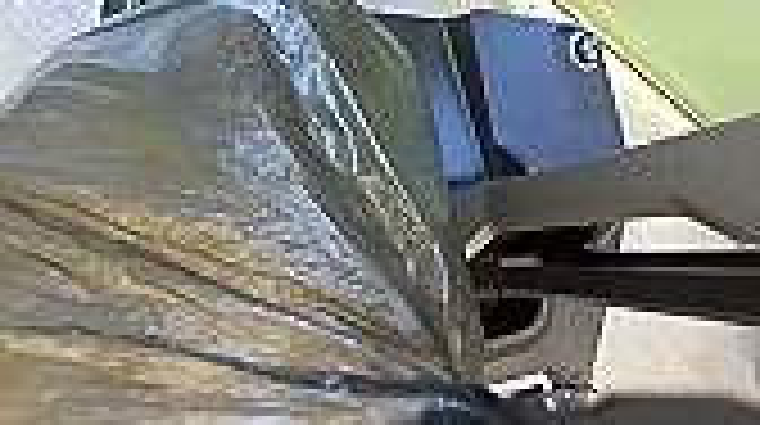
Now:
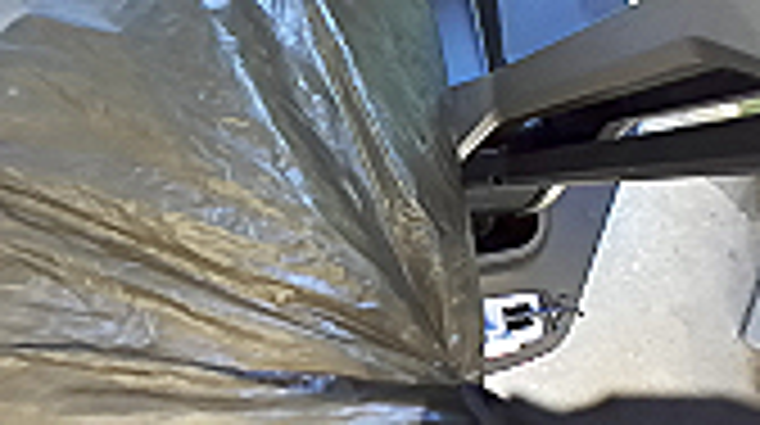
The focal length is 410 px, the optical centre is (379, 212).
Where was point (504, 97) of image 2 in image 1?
[498, 213]
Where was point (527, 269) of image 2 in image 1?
[534, 349]
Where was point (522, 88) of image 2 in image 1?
[514, 207]
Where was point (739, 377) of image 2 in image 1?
out of view
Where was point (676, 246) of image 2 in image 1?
hidden
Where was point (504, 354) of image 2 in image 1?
out of view
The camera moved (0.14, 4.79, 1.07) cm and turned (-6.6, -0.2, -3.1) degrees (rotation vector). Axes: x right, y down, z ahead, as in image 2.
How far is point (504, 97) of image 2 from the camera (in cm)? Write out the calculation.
Match in image 1: (498, 213)
Lens distortion: small
With the camera's turn undone = (498, 213) rotated by (6.6, 0.2, 3.1) degrees = (501, 172)
Parallax in y = 172 − 97 = 75 px
Pixels from centre = 172 − 212 = -40 px
Depth = (focal length × move down − pixels from centre × move ahead) / parallax = (410 × 4.79 − (-40) × 1.07) / 75 = (1963.9 − (-42.8)) / 75 = 2006.7 / 75 = 26.8 cm
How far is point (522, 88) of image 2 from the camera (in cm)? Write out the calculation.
Match in image 1: (514, 207)
Lens distortion: small
With the camera's turn undone = (514, 207) rotated by (6.6, 0.2, 3.1) degrees = (518, 167)
Parallax in y = 167 − 88 = 79 px
Pixels from centre = 167 − 212 = -45 px
Depth = (focal length × move down − pixels from centre × move ahead) / parallax = (410 × 4.79 − (-45) × 1.07) / 79 = (1963.9 − (-48.15)) / 79 = 2012.05 / 79 = 25.5 cm
